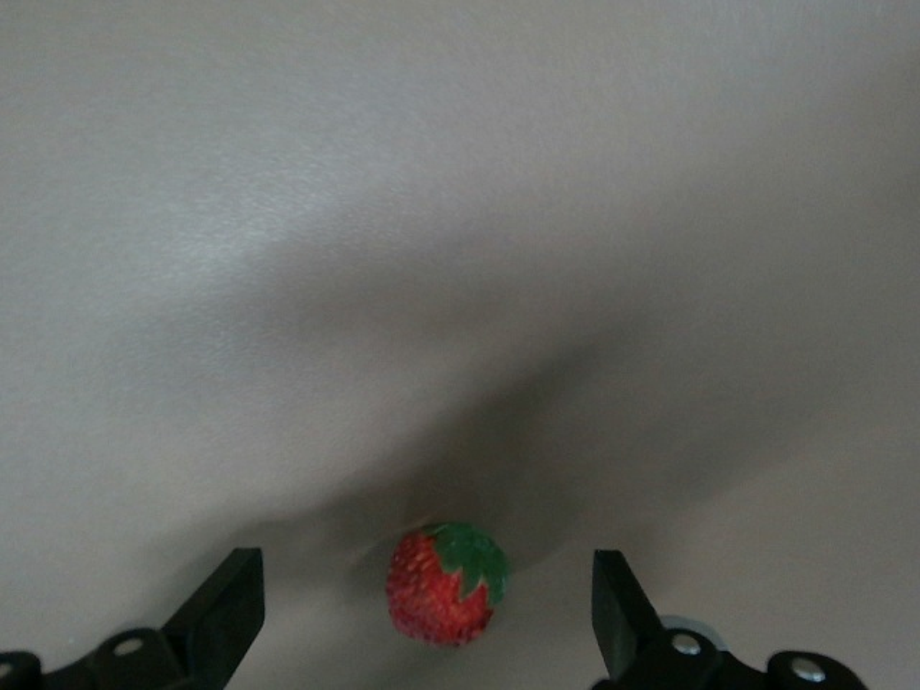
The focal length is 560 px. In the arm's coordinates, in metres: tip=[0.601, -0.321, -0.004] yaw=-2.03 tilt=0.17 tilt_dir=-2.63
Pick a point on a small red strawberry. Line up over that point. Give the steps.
Small red strawberry: at (449, 571)
Spot straight below the gripper: (429, 561)
Gap right in the image ≈ 0.005 m
Gap up in the image ≈ 0.007 m
Image right, in the arm's axes = (cos(yaw), sin(yaw)) = (cos(-2.03), sin(-2.03)) = (-0.443, -0.896)
Image up, in the arm's axes = (-sin(yaw), cos(yaw)) = (0.896, -0.443)
Move = gap right × image right + gap up × image up = 0.005 × (-0.443, -0.896) + 0.007 × (0.896, -0.443) = (0.004, -0.008) m
Target = tip + move = (0.601, -0.321) + (0.004, -0.008) = (0.605, -0.329) m
Distance to move = √(0.004² + (-0.008)²) = 0.009 m
Already lined up (within 0.02 m)? 0.009 < 0.02, so yes
